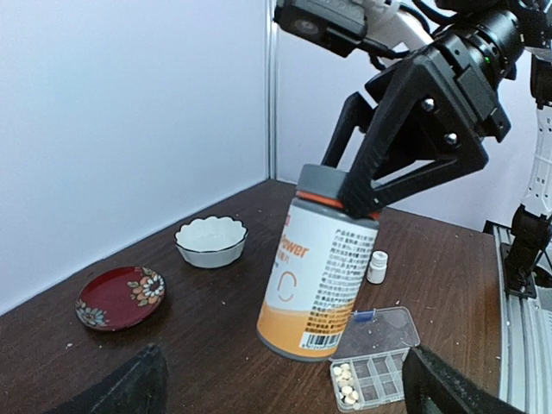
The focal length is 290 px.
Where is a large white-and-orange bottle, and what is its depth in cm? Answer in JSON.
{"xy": [316, 276], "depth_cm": 14.5}
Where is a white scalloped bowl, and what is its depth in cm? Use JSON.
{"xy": [210, 240], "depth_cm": 57.1}
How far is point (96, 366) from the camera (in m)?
0.292
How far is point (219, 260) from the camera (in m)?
0.495
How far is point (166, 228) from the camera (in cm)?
64.5
